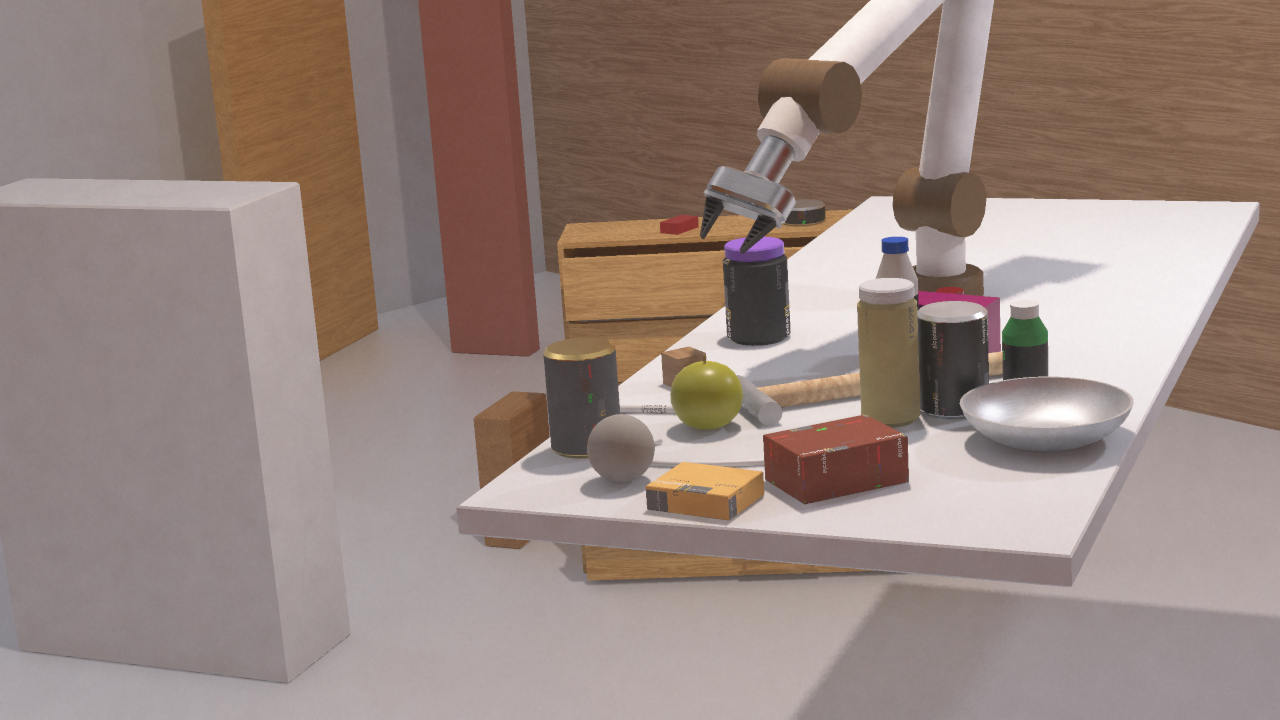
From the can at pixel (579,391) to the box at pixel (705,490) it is 0.22 meters.
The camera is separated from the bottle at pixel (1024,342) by 2.17 meters.
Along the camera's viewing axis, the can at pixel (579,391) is 2.08 meters out.
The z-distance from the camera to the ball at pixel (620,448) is 1.99 meters.
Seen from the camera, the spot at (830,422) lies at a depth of 2.01 meters.
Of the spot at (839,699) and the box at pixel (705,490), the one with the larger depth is the spot at (839,699).
